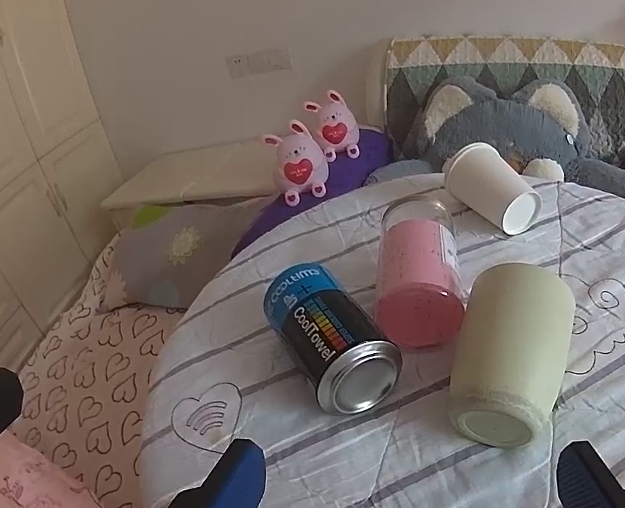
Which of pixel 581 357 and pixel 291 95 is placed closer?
pixel 581 357

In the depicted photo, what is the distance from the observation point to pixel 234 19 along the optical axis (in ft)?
4.583

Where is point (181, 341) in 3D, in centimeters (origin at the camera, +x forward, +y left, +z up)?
(41.1, 12.8, -7.8)

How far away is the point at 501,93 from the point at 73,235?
1800 millimetres

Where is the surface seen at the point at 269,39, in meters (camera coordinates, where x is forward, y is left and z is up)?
(1.394, 0.176, 0.729)

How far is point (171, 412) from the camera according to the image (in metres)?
0.338

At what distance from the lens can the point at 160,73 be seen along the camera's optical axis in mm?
1656

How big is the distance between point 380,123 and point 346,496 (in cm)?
104.8

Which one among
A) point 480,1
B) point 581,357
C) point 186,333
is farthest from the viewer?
point 480,1

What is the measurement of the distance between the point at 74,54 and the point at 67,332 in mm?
1296

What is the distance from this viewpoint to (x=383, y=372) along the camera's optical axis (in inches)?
11.03

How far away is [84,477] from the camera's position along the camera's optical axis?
82.3 centimetres

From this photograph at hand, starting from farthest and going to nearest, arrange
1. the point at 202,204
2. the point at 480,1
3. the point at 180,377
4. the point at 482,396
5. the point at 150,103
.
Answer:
the point at 150,103 → the point at 202,204 → the point at 480,1 → the point at 180,377 → the point at 482,396

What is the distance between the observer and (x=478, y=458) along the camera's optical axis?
0.787ft

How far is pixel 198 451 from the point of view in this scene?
11.82 inches

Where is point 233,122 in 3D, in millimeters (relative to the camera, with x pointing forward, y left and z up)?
(1661, 318, 507)

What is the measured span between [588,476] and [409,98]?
3.714 feet

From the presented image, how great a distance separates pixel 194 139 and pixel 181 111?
0.440 feet

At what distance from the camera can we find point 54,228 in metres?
1.757

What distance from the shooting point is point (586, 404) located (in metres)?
0.243

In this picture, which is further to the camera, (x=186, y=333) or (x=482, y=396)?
(x=186, y=333)

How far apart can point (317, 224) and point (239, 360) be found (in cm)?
20.5

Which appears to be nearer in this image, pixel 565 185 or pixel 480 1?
pixel 565 185
